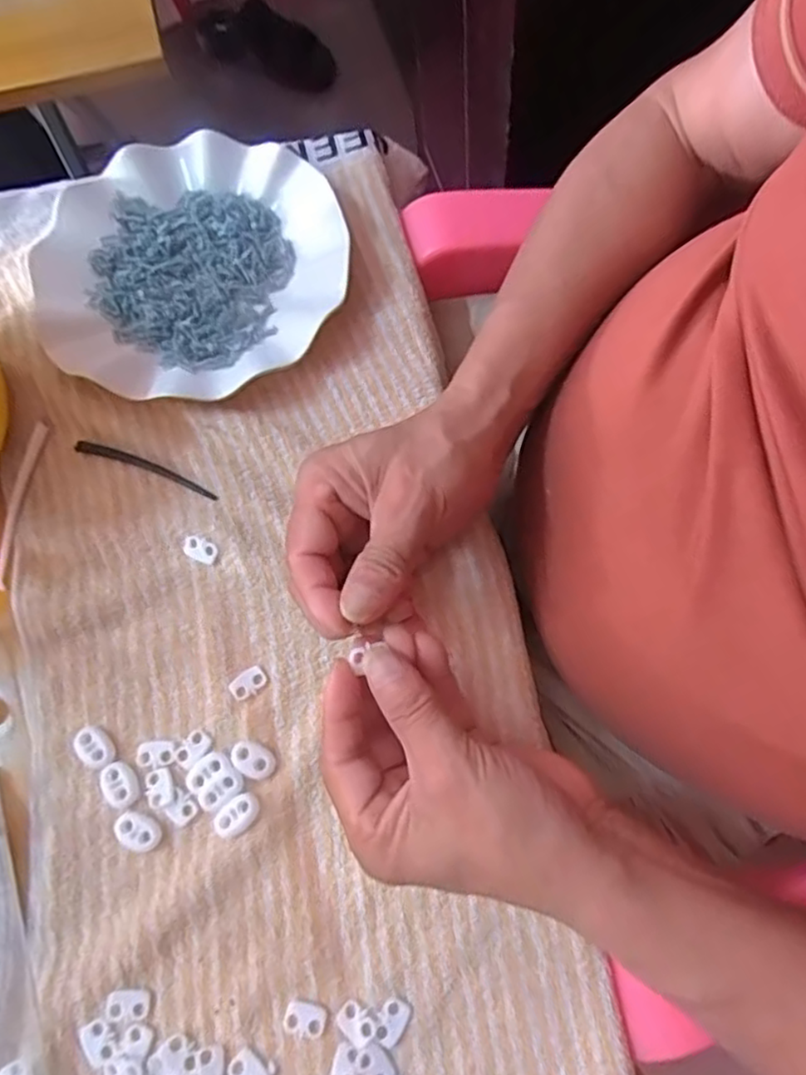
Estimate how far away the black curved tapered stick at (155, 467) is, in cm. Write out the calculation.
Edge pixels: (74, 444), (217, 495)
True size ≈ 8.5 cm
Apparent size = √((217 − 74)² + (495 − 444)²) = 152 px
Focal length ≈ 660 px
Depth = focal length × true size ÷ apparent size = 660 × 8.5 ÷ 152 = 36.9 cm
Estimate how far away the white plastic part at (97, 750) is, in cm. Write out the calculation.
Edge pixels: (82, 728), (104, 767)
True size ≈ 2.2 cm
Apparent size = √((104 − 82)² + (767 − 728)²) = 45 px
Depth = focal length × true size ÷ apparent size = 660 × 2.2 ÷ 45 = 32.3 cm
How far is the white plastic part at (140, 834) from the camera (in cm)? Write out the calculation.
Edge pixels: (113, 832), (162, 832)
True size ≈ 2.3 cm
Apparent size = 162 − 113 = 49 px
Depth = focal length × true size ÷ apparent size = 660 × 2.3 ÷ 49 = 31.0 cm
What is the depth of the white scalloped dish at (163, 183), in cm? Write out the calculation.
Edge pixels: (29, 266), (349, 266)
True size ≈ 19.3 cm
Apparent size = 349 − 29 = 320 px
Depth = focal length × true size ÷ apparent size = 660 × 19.3 ÷ 320 = 39.8 cm
